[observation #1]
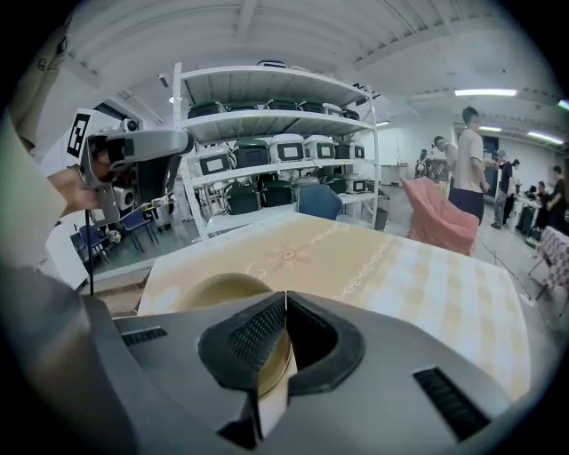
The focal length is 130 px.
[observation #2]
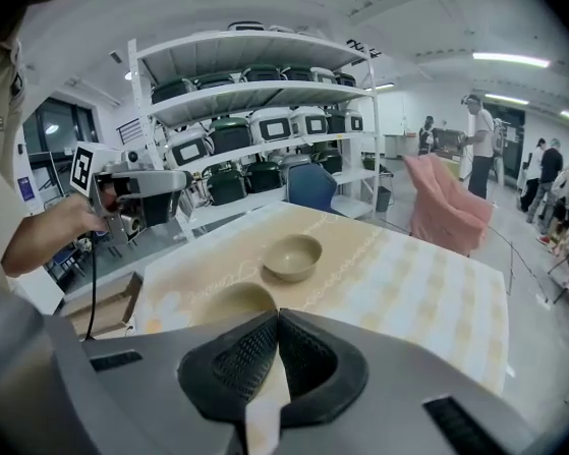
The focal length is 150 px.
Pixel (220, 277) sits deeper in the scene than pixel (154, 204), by 13.9 cm.
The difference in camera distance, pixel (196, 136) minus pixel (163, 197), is 73.6 cm.
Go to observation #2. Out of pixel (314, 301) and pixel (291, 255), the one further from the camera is pixel (291, 255).
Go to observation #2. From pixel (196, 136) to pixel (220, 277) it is 109.6 cm.
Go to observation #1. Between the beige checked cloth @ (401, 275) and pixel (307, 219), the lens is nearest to the beige checked cloth @ (401, 275).
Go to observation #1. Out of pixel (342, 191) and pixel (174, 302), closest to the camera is pixel (174, 302).
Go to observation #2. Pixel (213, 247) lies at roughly 45.1 cm from the camera.
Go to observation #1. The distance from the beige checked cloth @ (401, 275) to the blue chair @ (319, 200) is 102.9 cm.
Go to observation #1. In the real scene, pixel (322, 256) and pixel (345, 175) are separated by 162.9 cm, point to point.
